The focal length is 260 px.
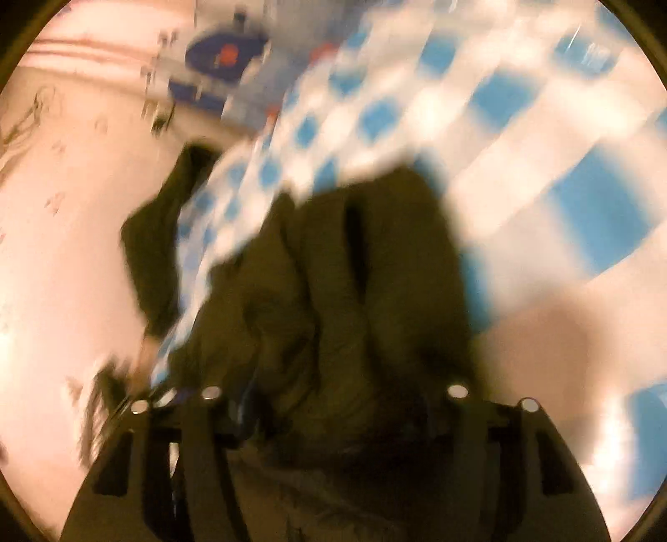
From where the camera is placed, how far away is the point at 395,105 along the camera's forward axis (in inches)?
9.02

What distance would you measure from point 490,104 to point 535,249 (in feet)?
0.398

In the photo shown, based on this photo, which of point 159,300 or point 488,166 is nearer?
point 488,166

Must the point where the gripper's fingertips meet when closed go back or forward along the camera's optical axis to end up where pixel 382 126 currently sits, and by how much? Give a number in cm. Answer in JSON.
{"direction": "forward", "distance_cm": 11.4}

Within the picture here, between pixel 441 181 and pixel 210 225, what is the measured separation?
52.4cm

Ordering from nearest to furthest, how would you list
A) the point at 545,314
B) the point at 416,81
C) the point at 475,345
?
the point at 545,314, the point at 475,345, the point at 416,81

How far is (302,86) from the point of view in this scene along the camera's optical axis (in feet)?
1.180

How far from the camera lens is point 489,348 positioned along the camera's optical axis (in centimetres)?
11.4

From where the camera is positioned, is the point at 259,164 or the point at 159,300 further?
the point at 159,300

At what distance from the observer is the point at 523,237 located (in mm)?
108

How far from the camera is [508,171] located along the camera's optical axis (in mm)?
119

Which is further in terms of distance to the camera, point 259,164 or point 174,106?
point 174,106

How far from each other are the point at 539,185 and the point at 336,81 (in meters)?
0.328

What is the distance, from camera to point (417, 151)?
0.198 meters

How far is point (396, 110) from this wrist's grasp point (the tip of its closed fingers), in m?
0.246

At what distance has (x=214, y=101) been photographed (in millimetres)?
540

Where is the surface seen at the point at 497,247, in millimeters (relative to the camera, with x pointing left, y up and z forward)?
(-92, 16, 123)

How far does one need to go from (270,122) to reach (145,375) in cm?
79.1

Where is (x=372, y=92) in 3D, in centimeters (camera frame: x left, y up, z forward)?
(-4.7, 23.1, 25.7)

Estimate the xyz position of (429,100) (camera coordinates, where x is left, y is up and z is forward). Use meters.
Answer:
(-0.092, 0.171, 0.192)

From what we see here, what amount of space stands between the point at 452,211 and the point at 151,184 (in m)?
1.222

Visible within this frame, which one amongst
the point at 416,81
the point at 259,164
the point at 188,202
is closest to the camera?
the point at 416,81

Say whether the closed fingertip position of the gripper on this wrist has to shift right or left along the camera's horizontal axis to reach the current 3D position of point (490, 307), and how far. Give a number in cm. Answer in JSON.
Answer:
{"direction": "right", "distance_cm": 8.3}

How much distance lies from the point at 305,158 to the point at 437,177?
0.240 m

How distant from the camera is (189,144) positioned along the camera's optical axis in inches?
23.30

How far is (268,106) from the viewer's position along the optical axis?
596 mm

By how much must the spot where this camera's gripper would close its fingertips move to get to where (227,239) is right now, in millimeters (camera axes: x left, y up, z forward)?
(216, 111, 350)
